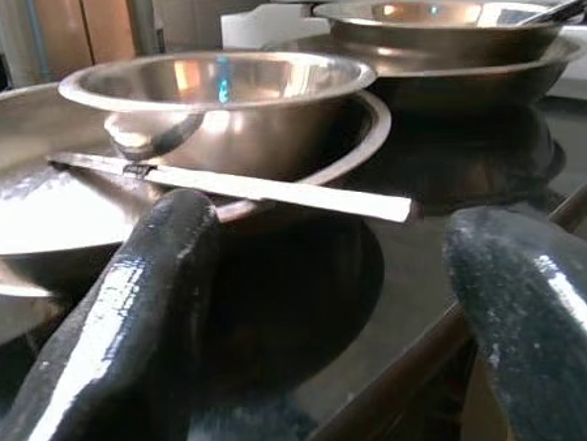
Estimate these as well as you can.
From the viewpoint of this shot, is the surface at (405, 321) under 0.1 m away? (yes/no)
no
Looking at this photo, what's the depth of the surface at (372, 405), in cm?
12.6
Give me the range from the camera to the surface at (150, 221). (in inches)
3.3
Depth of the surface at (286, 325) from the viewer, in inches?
5.7
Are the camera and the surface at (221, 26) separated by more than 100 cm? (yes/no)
no
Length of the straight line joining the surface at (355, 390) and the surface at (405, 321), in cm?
2.9
